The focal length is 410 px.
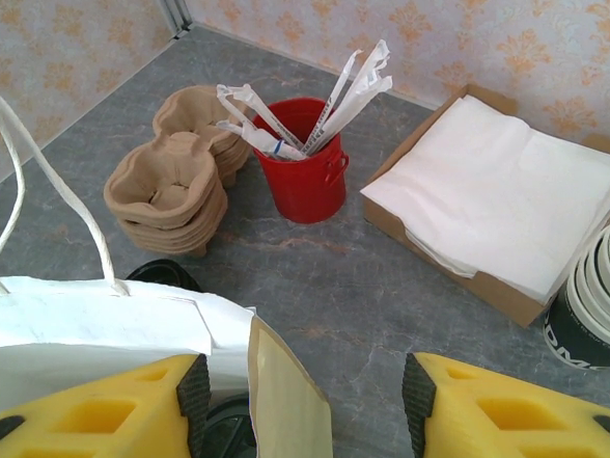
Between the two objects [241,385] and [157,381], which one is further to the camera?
[241,385]

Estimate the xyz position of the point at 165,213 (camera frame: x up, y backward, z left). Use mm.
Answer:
(15, -391, 135)

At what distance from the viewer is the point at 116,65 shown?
765mm

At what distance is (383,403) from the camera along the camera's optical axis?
0.379 meters

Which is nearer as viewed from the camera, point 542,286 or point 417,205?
point 542,286

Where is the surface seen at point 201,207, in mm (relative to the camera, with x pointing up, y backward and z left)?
(23, -421, 107)

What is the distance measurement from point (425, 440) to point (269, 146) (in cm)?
26.5

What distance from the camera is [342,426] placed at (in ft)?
1.227

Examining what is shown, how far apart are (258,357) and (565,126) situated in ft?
1.613

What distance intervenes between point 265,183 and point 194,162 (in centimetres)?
11.6

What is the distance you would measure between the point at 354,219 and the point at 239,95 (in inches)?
8.81

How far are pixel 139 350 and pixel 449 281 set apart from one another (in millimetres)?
320

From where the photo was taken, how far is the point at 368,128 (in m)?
0.559

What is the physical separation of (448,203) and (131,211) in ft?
1.065

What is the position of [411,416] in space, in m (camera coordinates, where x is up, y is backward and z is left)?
(-0.041, -0.090, -0.023)

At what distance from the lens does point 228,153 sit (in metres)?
0.473

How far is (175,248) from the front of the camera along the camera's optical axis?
427 millimetres

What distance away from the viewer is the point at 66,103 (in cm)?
72.4

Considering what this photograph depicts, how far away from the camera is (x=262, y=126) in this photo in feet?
1.448

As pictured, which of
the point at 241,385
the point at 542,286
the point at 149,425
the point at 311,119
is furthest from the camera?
the point at 311,119

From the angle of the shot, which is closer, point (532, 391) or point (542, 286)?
point (532, 391)

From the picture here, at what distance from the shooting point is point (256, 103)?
0.334 m

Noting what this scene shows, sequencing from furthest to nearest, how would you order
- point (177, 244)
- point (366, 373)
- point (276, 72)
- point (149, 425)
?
point (276, 72) > point (177, 244) > point (366, 373) > point (149, 425)
